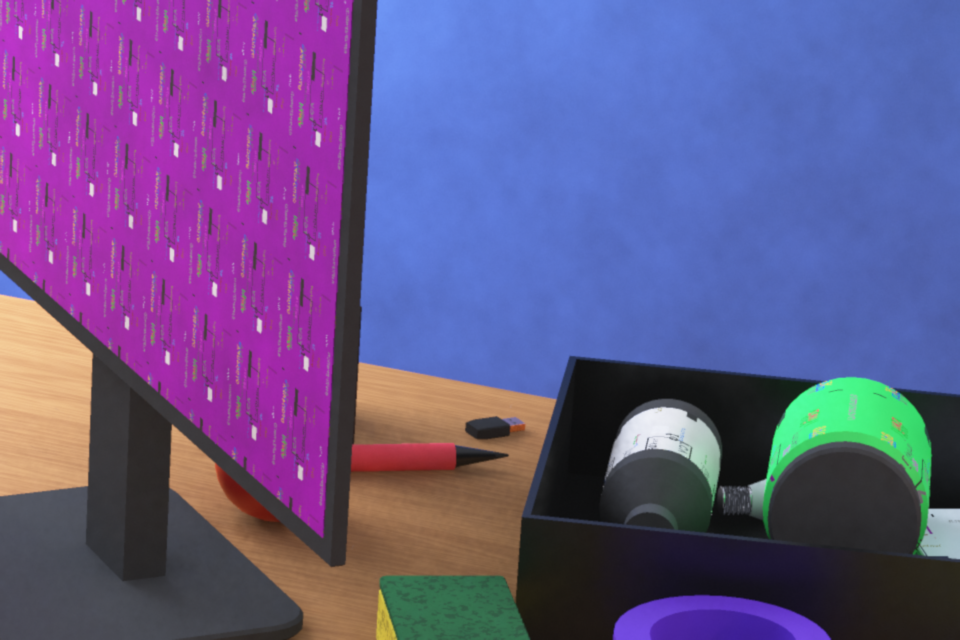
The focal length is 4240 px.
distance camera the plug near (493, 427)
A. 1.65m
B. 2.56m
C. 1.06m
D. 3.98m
B. 2.56m
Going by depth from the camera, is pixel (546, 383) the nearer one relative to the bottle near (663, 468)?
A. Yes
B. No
B. No
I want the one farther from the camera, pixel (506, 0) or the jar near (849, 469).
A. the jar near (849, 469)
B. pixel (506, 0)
B. pixel (506, 0)
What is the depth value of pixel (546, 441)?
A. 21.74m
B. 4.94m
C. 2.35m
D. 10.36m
C. 2.35m
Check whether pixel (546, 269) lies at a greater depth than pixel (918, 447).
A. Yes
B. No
A. Yes
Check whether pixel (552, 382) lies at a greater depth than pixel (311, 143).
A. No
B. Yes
B. Yes
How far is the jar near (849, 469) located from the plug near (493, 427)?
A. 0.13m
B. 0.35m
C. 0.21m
B. 0.35m
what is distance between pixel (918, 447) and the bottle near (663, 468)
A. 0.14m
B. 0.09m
A. 0.14m
